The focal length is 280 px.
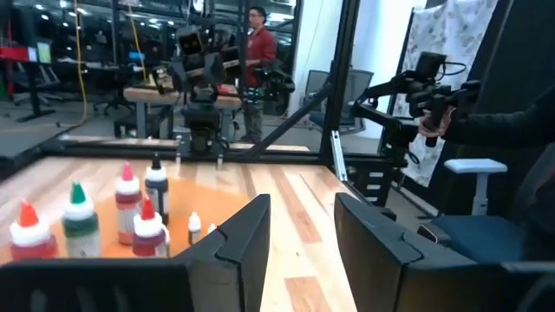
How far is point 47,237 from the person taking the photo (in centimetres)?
27.7

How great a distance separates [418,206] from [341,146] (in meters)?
2.324

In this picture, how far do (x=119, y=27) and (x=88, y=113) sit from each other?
1.226 metres

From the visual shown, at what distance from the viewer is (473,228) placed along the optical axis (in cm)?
119.3

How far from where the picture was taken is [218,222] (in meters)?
0.483

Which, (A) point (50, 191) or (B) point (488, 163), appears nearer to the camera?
(A) point (50, 191)

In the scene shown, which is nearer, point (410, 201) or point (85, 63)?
point (410, 201)

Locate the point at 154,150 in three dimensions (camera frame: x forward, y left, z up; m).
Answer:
(0.771, 0.344, 0.024)

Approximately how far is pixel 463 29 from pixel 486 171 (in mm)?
1649

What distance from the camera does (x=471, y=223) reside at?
1.235 metres

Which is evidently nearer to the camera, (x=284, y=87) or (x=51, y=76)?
(x=284, y=87)

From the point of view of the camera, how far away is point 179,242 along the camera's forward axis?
430mm

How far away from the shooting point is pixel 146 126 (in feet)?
6.881

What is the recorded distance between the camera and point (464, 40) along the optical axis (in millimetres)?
2276

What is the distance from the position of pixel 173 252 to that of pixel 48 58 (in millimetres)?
4537

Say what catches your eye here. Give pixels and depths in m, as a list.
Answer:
- sheet [220,204]: 0.471 m
- bottles [130,204]: 0.388 m

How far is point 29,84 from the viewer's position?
3727mm

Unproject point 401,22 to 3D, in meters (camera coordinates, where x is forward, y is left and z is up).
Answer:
(3.352, -1.463, 1.648)
